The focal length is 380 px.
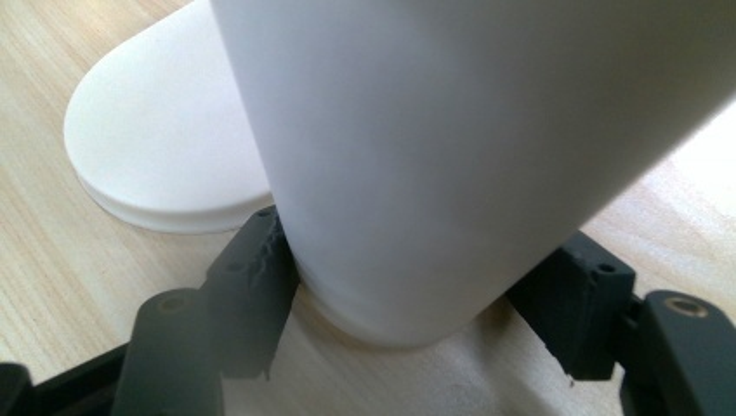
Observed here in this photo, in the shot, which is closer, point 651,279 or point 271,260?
point 271,260

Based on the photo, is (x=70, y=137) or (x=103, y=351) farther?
(x=70, y=137)

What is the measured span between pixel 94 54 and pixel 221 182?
10.1 cm

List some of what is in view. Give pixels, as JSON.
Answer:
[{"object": "tilted cup", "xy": [434, 137]}]

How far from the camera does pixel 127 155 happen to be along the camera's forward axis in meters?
0.122

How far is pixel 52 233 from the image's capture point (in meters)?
0.116

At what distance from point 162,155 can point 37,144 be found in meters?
0.053

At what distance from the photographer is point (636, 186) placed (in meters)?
0.126

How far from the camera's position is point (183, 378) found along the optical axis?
0.156 feet

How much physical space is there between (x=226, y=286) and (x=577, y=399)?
0.288 ft

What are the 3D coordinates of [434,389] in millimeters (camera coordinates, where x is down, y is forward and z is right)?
(45, 94, 17)

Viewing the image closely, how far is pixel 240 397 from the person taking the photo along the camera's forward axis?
0.281 feet

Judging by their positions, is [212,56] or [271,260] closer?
[271,260]

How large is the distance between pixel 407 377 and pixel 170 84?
12.9 centimetres

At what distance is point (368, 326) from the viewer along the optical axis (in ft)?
0.291

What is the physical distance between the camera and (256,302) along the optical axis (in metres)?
0.069

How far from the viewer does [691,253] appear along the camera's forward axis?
0.113 m

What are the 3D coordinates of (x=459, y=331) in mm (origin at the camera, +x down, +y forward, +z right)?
(33, 101, 25)
